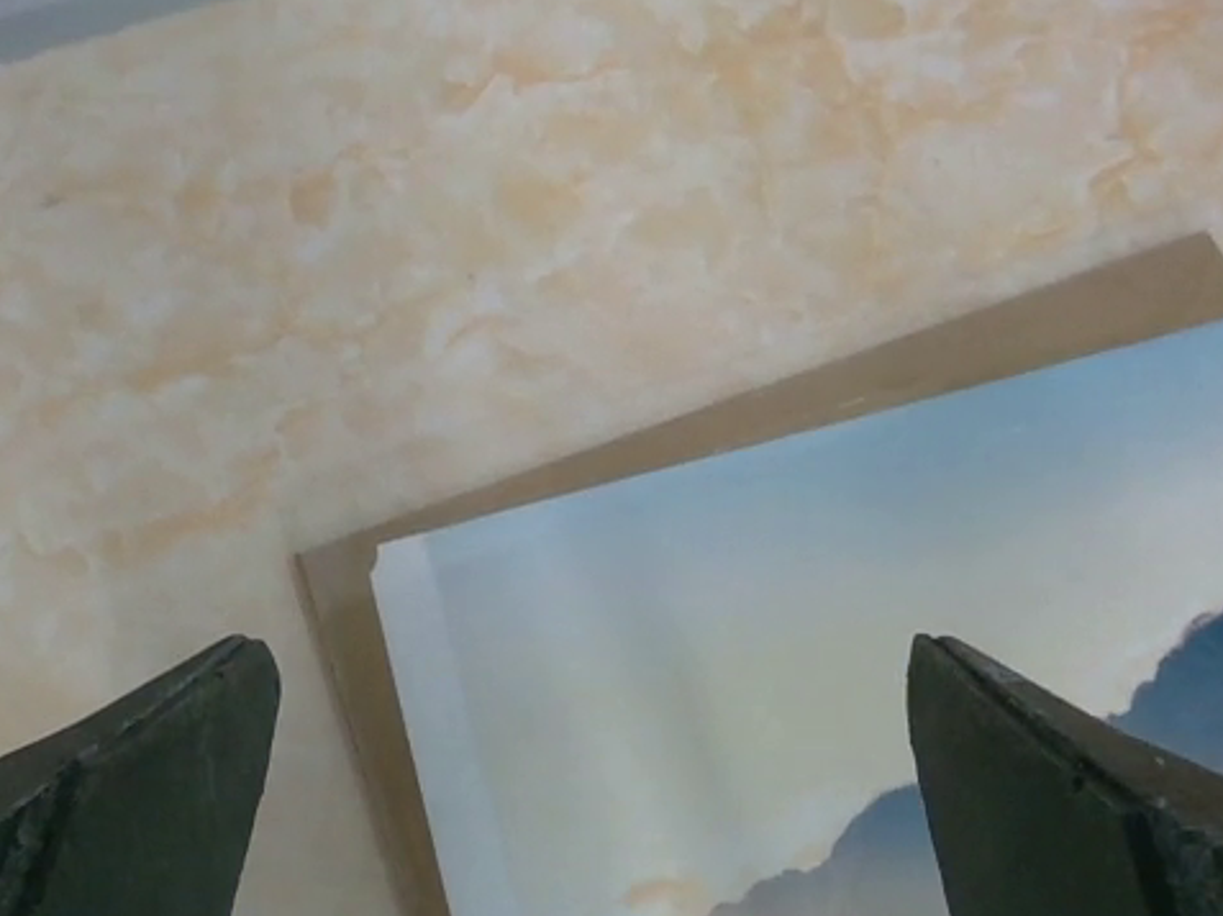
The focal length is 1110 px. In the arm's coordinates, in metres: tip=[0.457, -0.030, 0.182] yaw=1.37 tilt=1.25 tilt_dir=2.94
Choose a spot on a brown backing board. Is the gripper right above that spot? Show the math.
Brown backing board: at (1170, 288)
Where the gripper would land: (596, 804)
Error right in the picture ≈ 0.183 m
Error up in the picture ≈ 0.159 m
Picture right, in the arm's axes = (cos(yaw), sin(yaw)) = (cos(1.37), sin(1.37)) = (0.199, 0.980)
Picture up, in the arm's axes = (-sin(yaw), cos(yaw)) = (-0.980, 0.199)
Move = error right × picture right + error up × picture up = 0.183 × (0.199, 0.980) + 0.159 × (-0.980, 0.199) = (-0.119, 0.211) m
Goal = tip + move = (0.457, -0.030) + (-0.119, 0.211) = (0.338, 0.181) m
Distance to move = √((-0.119)² + 0.211²) = 0.242 m
Lined up (within 0.02 m)? 0.242 ≥ 0.02, so no
